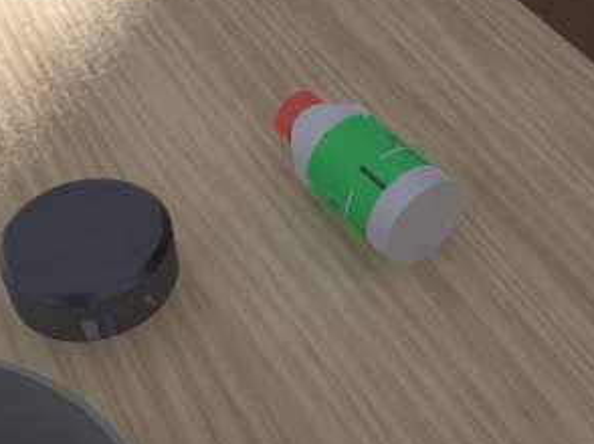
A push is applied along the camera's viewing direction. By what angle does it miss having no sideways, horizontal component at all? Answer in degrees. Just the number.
43

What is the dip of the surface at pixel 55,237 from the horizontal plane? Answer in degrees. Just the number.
0

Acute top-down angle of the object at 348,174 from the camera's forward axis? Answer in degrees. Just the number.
33

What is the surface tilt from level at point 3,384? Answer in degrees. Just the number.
90

